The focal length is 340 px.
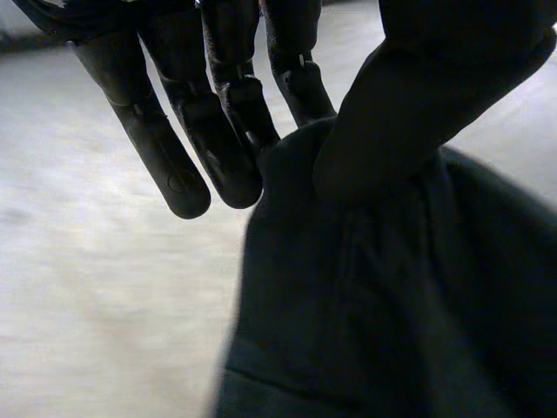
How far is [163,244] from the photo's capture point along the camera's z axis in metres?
0.722

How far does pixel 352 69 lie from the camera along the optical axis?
1541 millimetres

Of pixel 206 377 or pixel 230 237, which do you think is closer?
pixel 206 377

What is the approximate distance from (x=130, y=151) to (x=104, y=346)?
0.529 meters

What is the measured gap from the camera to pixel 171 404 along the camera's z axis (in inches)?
20.57

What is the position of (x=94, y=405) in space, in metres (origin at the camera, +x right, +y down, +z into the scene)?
(-0.276, 0.289, 0.505)

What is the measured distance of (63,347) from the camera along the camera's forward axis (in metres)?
0.553

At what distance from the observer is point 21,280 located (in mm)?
616

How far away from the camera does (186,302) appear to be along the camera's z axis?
25.24 inches

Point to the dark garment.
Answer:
[392, 305]

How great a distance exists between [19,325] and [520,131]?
5.663ft

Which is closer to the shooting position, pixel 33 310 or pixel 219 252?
pixel 33 310

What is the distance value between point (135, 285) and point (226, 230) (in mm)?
224

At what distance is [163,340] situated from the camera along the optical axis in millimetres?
587

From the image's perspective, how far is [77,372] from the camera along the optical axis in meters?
0.531

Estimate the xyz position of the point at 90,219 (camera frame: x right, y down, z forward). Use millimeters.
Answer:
(-410, 15, 736)

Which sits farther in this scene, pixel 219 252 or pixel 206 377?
pixel 219 252

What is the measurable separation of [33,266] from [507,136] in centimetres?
159.2
